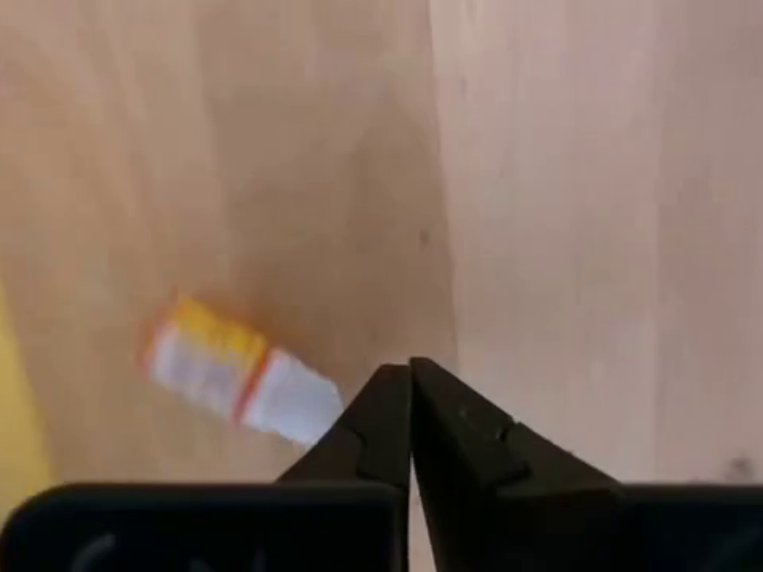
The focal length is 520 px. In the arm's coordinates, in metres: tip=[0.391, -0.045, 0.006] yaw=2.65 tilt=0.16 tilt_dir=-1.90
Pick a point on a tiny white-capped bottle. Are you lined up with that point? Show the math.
Tiny white-capped bottle: at (209, 358)
Where the gripper would land: (405, 361)
Gap right in the picture ≈ -0.043 m
Gap up in the picture ≈ 0.003 m
Picture right, in the arm's axes = (cos(yaw), sin(yaw)) = (cos(2.65), sin(2.65)) = (-0.882, 0.472)
Picture up, in the arm's axes = (-sin(yaw), cos(yaw)) = (-0.472, -0.882)
Move = gap right * picture right + gap up * picture up = -0.043 * (-0.882, 0.472) + 0.003 * (-0.472, -0.882) = (0.037, -0.023) m
Target = tip + move = (0.391, -0.045) + (0.037, -0.023) = (0.428, -0.068) m
Distance to move = sqrt(0.037^2 + (-0.023)^2) = 0.044 m
Lined up (within 0.02 m)? 0.044 >= 0.02, so no
